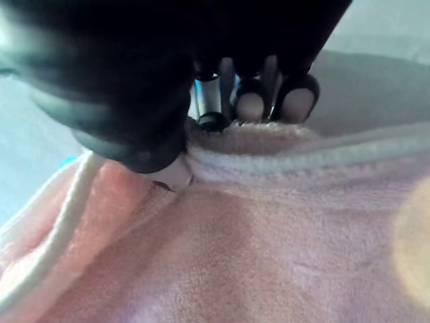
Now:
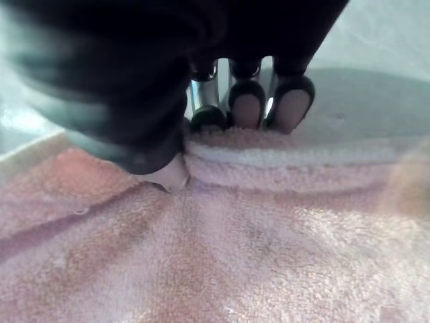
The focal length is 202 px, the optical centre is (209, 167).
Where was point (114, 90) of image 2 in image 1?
on the gripper
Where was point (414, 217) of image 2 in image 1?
out of view
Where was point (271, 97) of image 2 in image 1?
moved
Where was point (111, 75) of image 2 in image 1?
on the gripper
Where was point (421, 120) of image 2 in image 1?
out of view
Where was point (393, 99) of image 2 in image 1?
out of view
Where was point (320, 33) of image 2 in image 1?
on the gripper
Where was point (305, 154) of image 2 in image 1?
moved
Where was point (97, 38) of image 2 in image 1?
on the gripper
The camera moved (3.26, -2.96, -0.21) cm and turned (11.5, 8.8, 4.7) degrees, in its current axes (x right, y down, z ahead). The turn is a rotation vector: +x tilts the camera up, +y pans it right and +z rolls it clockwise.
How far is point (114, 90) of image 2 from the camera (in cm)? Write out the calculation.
In image 1: it moves with the camera, so can't triangulate
Estimated depth ~ 4.9 cm
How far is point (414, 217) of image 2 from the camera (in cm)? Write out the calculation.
In image 1: out of view, so can't triangulate
Estimated depth ~ 11.3 cm
